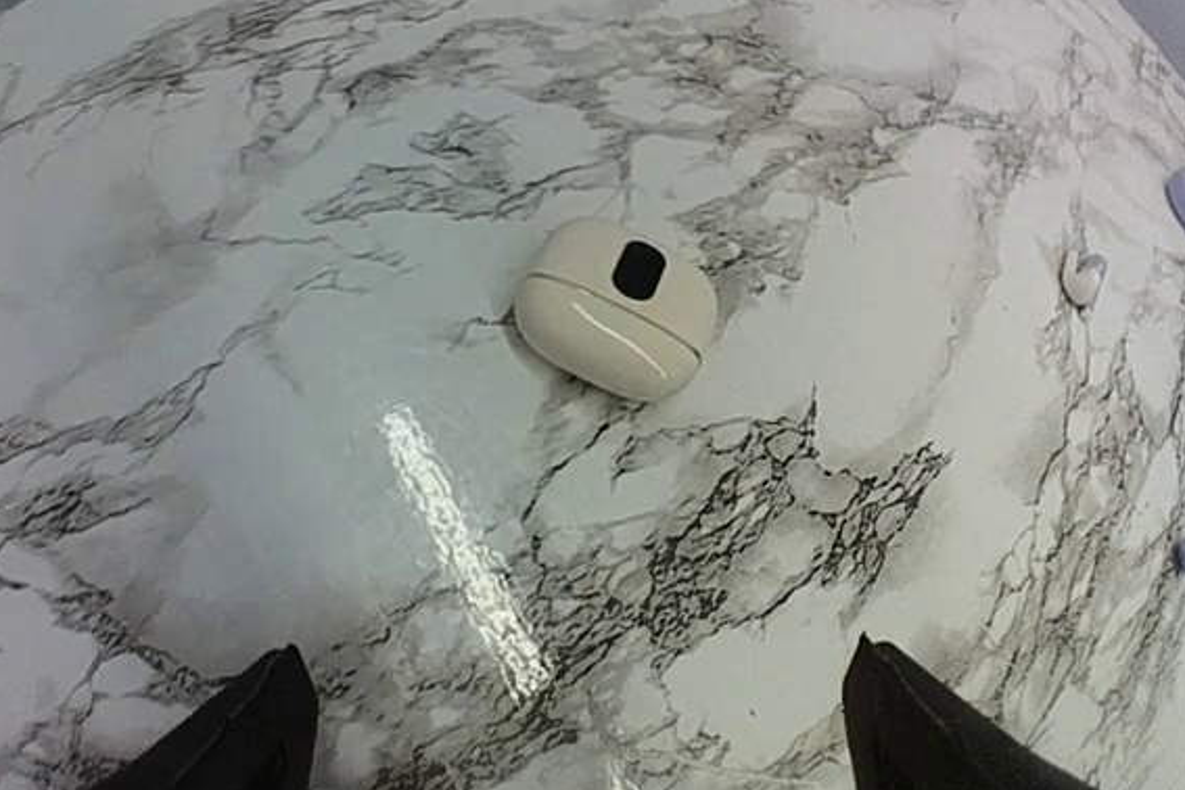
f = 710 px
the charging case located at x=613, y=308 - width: 2.0 inches
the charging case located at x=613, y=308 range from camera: 7.1 inches
